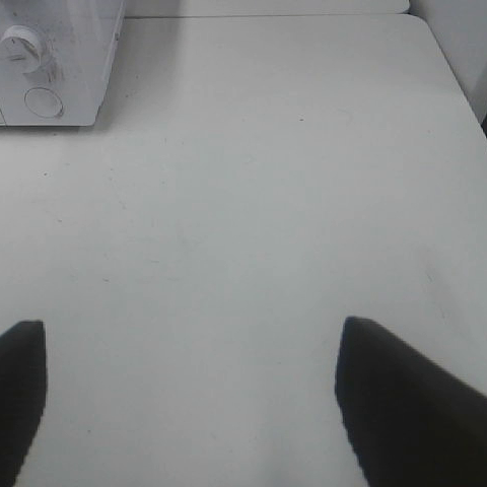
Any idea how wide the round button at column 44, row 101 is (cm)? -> 3.5
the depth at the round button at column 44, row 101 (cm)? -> 50.4
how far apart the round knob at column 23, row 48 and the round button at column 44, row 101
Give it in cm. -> 7.1
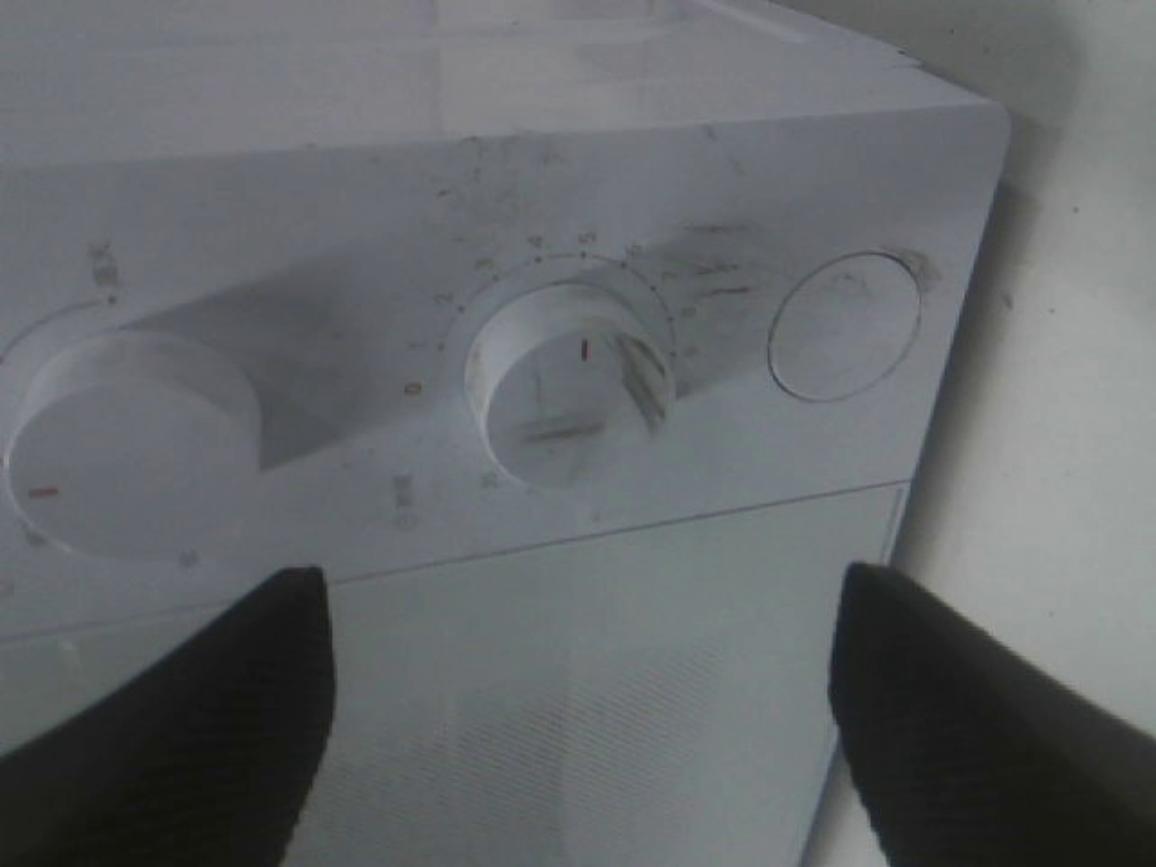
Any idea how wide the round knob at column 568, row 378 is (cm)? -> 3.5
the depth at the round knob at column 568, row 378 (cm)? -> 16.0
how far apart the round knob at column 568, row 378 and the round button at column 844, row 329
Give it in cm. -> 6.7
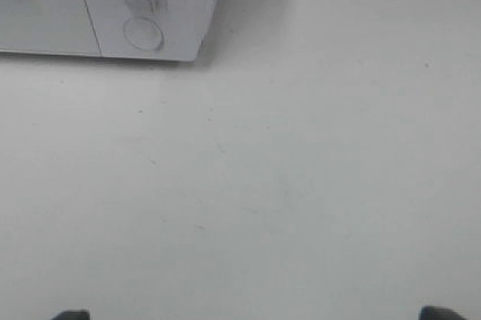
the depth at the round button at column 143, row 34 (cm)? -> 52.3
